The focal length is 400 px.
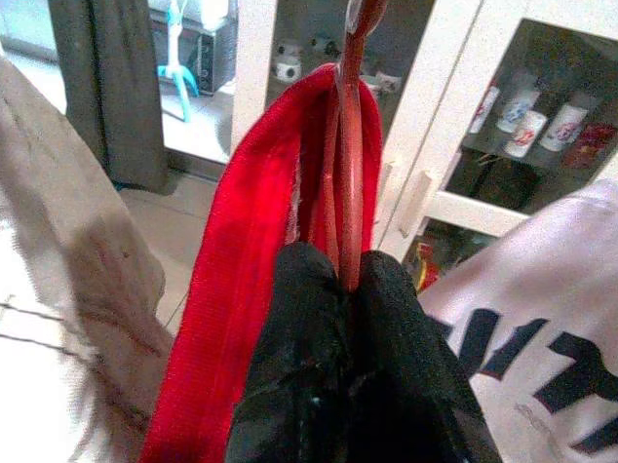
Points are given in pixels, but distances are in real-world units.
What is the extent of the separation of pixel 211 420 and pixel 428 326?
8.3 cm

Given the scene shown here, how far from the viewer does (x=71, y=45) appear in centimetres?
97.8

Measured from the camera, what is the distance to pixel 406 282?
8.2 cm

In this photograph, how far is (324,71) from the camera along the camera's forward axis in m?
0.13

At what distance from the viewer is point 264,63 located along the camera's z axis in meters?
0.70

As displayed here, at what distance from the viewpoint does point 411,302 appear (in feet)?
0.24

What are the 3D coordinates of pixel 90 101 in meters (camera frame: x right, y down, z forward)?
(-0.609, -0.361, 1.077)

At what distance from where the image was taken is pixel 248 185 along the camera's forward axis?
13.6 cm

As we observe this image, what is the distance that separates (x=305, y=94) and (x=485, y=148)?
702 mm

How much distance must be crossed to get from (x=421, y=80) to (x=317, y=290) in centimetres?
65.1

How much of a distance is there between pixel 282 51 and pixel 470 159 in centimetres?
40.6

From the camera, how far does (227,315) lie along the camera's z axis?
0.13 m

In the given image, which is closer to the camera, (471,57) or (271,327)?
(271,327)

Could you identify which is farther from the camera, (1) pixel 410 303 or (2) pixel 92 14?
(2) pixel 92 14

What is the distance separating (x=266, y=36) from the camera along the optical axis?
0.66m

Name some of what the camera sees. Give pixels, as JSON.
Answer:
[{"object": "thin red hanger shaft", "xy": [349, 172]}]

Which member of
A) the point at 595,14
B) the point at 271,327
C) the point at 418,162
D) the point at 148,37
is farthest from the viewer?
the point at 148,37

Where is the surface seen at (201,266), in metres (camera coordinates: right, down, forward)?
(-0.035, 0.012, 0.127)
